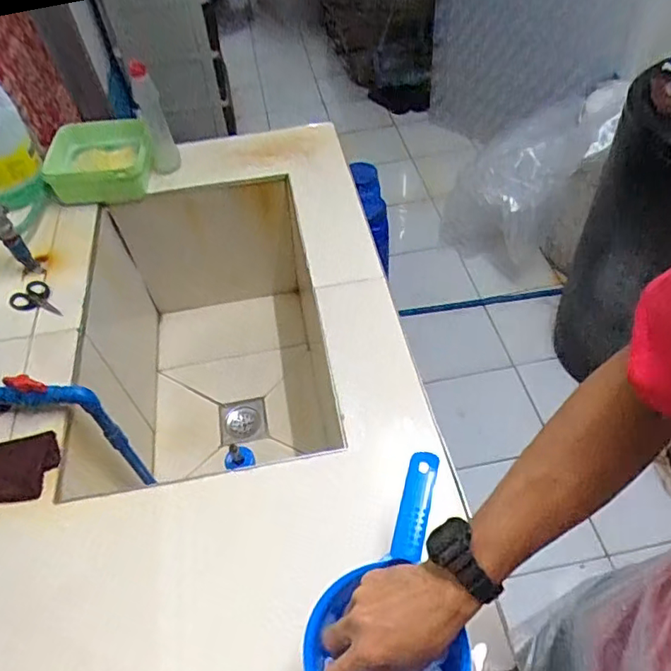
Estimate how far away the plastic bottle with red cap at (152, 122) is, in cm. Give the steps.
Endpoints: (135, 59), (169, 174)
True span ≈ 24.8 cm
Apparent span = sqrt((169 - 135)^2 + (174 - 59)^2) = 120 px
Focal length ≈ 560 px
Distance from the camera = focal length * true span / apparent span = 560 * 24.8 / 120 = 115.7 cm
